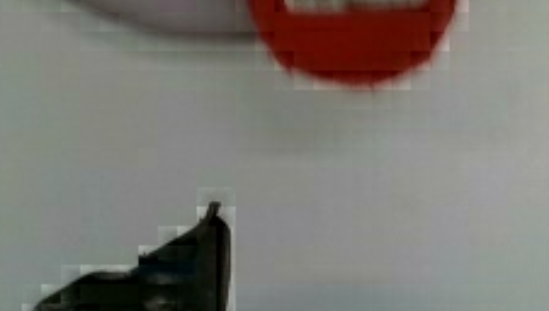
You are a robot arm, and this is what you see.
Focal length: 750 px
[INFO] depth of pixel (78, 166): 26.5 centimeters
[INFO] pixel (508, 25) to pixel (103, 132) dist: 15.1 centimeters
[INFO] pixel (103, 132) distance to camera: 26.5 centimeters
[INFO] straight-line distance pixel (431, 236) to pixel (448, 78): 5.6 centimeters
